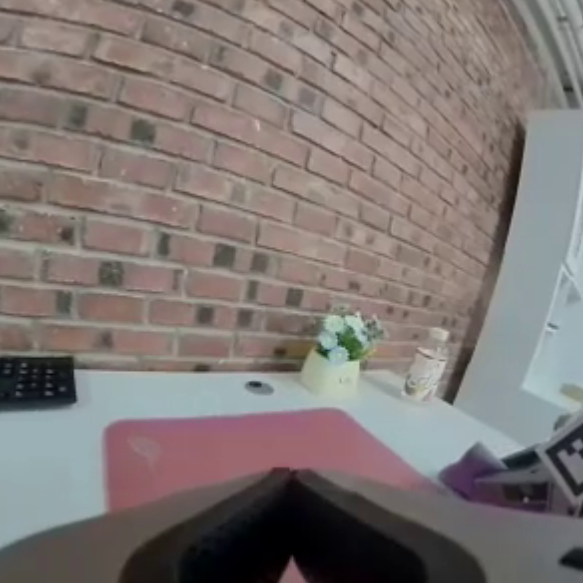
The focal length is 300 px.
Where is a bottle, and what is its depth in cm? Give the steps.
Position in the image: (424, 376)
Opposite edges: (413, 400), (443, 330)
Size in the image = √((443 - 413)² + (400 - 330)²) = 76 px
Physical size ≈ 17.4 cm
Distance from the camera = focal length · physical size / size in the image = 300 · 17.4 / 76 = 68.7 cm
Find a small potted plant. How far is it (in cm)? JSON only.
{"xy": [348, 336], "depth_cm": 56.6}
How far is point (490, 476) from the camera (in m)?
0.292
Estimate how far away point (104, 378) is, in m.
0.455
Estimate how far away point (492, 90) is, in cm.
86.3
